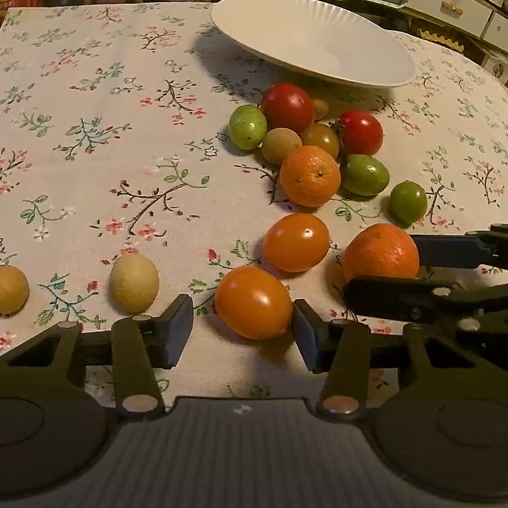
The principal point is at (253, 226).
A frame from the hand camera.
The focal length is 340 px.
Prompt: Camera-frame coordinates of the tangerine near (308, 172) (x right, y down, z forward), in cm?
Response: (3.9, -3.1, 19.0)

